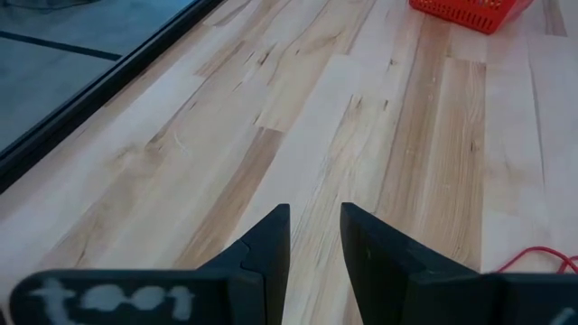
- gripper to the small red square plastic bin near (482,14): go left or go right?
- It's right for the small red square plastic bin near (482,14).
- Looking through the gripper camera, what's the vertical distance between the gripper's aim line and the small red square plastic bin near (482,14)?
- About 4.3 inches up.
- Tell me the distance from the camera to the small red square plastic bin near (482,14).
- Estimated at 14.1 inches.
